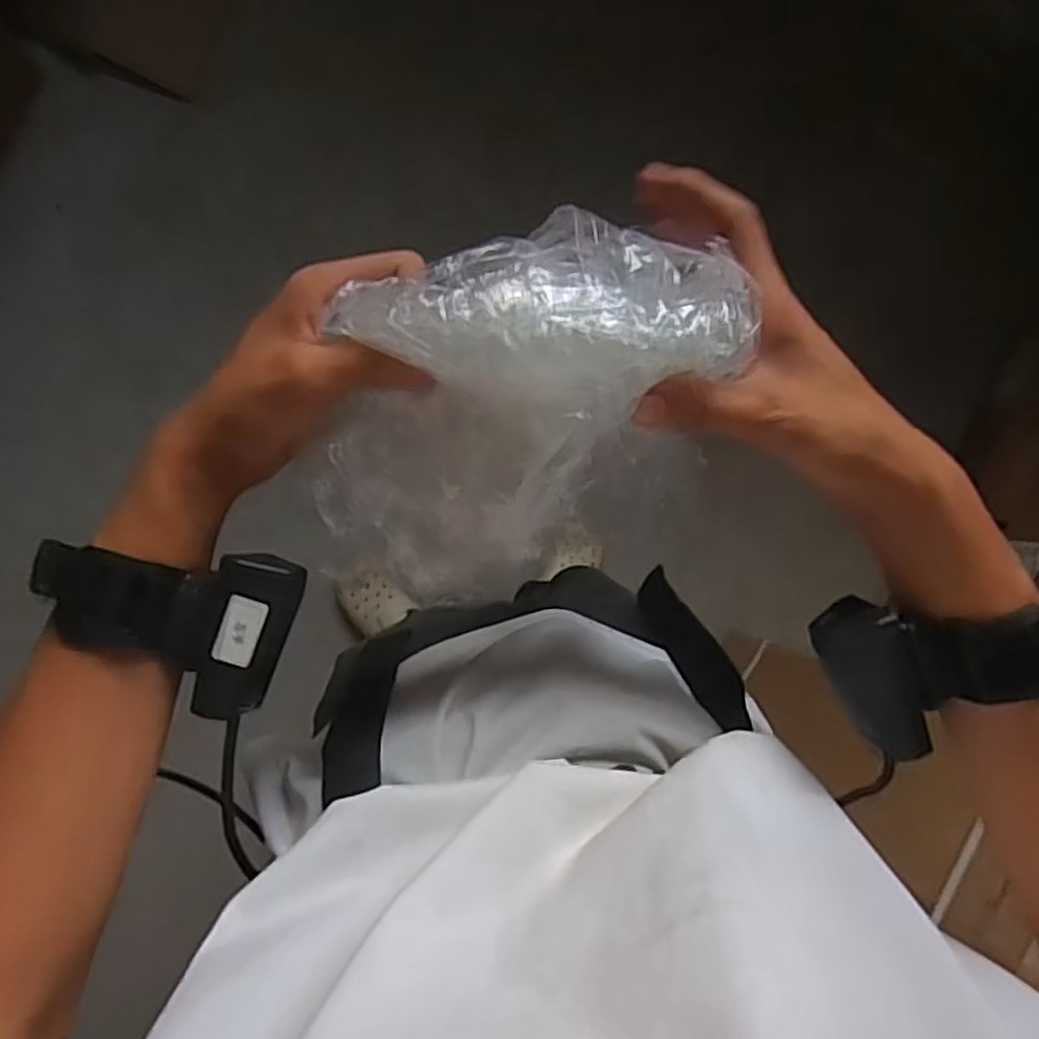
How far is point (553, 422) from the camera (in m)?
0.258
